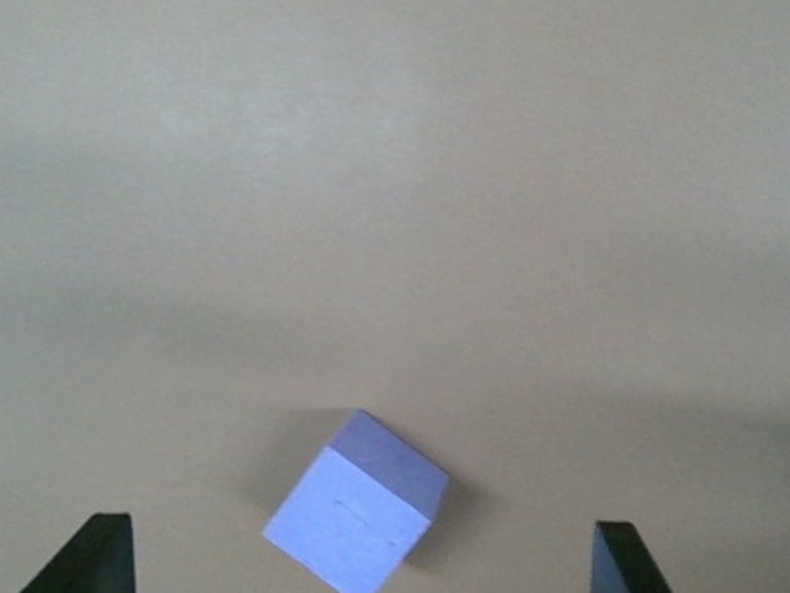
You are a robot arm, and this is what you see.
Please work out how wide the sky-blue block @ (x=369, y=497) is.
6.0 cm
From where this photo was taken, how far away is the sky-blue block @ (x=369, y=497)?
37.1 cm
